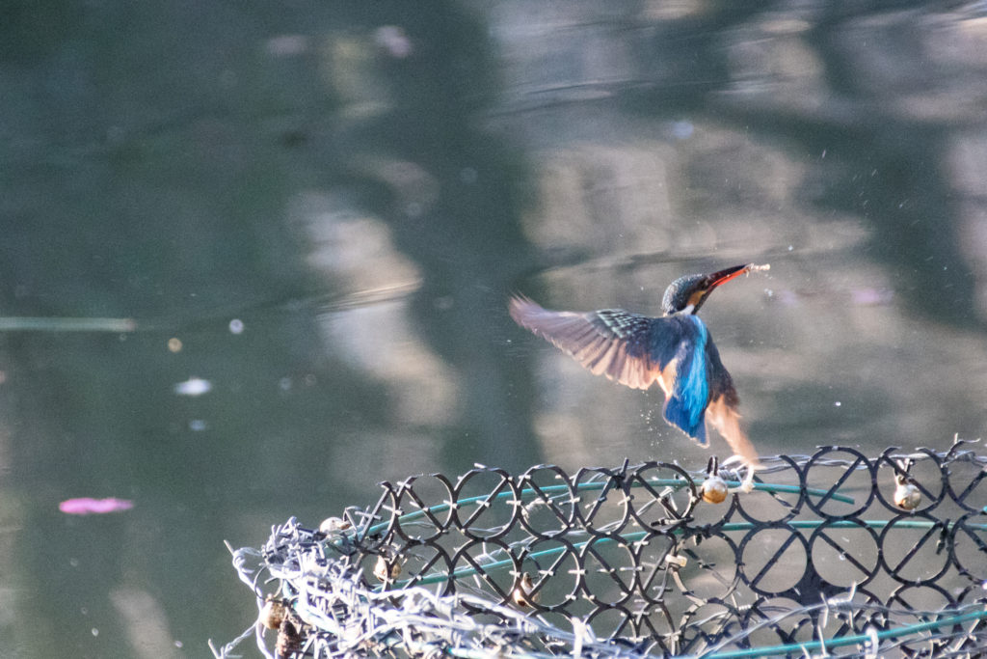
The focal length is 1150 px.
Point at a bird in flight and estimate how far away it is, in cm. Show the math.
Position in the image: (657, 355)
Opposite edges: (516, 295), (756, 452)
Size in the image = √((756 - 516)² + (452 - 295)²) = 287 px
Actual size ≈ 19.6 cm
Distance = focal length × actual size / size in the image = 1150 × 19.6 / 287 = 78.5 cm
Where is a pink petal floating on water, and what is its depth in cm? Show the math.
Position in the image: (93, 506)
Opposite edges: (58, 507), (132, 504)
Size in the image = √((132 - 58)² + (507 - 504)²) = 74 px
Actual size ≈ 6.9 cm
Distance = focal length × actual size / size in the image = 1150 × 6.9 / 74 = 107.2 cm
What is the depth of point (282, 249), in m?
1.020
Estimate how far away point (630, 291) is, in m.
0.991
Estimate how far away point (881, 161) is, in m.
0.954
